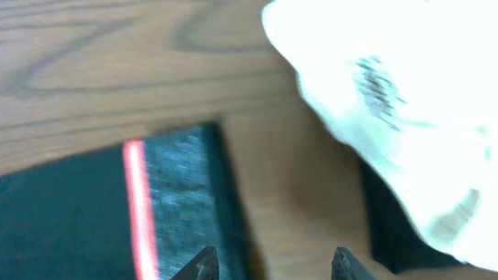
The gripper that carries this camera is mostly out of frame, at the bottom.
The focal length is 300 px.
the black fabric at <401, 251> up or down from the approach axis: down
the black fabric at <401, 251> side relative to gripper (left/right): right
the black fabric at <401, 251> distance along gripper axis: 0.057 metres
